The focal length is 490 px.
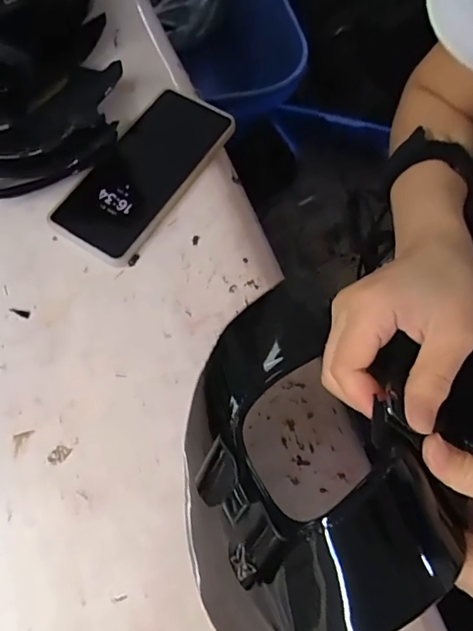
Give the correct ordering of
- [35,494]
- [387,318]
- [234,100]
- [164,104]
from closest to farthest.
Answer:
[387,318], [35,494], [164,104], [234,100]

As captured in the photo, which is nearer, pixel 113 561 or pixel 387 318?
pixel 387 318

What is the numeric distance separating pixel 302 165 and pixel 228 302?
767mm

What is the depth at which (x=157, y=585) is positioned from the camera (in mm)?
295

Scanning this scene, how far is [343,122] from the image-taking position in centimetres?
103.3

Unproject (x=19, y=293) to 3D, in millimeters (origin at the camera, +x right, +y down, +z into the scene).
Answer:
(-165, -17, 372)

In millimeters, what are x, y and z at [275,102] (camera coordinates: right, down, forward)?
(59, -321, 737)

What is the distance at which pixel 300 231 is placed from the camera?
46.17 inches

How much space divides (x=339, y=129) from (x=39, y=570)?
983 millimetres

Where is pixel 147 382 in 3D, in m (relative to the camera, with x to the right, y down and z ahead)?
(-0.063, 0.047, 0.345)

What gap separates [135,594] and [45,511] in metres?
0.077

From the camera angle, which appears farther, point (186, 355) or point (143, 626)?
point (186, 355)

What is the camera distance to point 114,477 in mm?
320

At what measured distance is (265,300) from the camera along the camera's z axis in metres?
0.314

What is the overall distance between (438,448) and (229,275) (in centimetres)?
19.9

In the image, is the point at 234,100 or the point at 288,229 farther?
the point at 288,229

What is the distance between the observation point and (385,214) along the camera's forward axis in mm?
561

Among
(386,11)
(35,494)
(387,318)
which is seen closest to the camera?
(387,318)

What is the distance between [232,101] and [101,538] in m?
0.614

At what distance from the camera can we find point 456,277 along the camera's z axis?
0.785ft

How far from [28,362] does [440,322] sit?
275 mm

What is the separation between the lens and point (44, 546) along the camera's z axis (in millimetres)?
303

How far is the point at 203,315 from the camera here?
36.0 centimetres
